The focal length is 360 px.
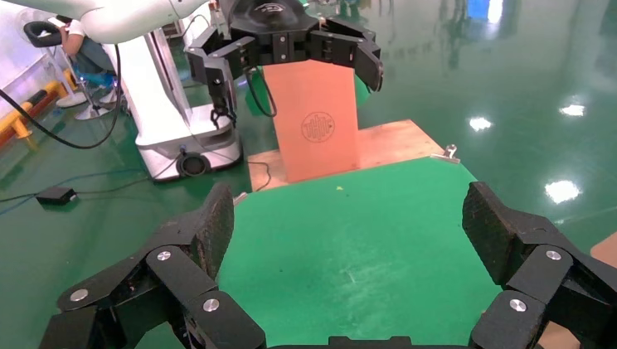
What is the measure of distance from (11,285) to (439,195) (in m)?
0.87

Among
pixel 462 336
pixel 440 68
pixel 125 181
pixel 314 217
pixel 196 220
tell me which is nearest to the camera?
pixel 196 220

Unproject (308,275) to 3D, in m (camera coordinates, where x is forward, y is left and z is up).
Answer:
(0.636, -0.001, -0.178)

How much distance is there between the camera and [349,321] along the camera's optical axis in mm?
555

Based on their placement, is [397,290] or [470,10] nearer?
[397,290]

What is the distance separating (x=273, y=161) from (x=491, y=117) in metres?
0.64

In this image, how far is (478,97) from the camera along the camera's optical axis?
113.0 cm

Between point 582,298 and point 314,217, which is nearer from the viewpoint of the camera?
point 582,298

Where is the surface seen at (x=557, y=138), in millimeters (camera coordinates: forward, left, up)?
(909, -654, 96)

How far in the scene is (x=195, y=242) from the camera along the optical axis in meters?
0.11

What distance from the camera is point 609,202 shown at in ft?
2.33

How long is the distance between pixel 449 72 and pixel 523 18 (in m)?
0.79

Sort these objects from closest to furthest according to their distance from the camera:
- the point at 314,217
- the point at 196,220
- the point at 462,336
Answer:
the point at 196,220 → the point at 462,336 → the point at 314,217

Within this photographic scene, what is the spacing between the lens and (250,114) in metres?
1.26

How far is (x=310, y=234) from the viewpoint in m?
0.72

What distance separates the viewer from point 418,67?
136.1 cm

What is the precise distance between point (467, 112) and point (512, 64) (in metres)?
0.43

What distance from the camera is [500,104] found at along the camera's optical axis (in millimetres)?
1082

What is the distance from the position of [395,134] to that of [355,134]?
0.722ft

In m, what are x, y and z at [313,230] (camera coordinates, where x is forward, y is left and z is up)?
(0.731, -0.010, -0.112)

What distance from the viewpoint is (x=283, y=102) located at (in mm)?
788

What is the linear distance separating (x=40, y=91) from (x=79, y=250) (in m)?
1.25
